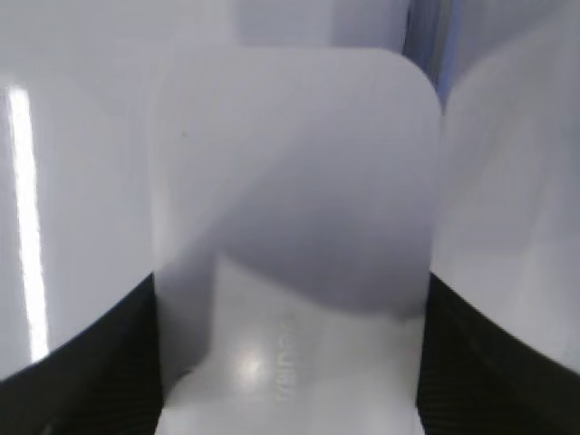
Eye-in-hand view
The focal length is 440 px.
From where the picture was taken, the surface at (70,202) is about 0.187 m away.
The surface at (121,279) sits 0.196 m from the camera.
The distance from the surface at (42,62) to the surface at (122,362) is 0.138 m.
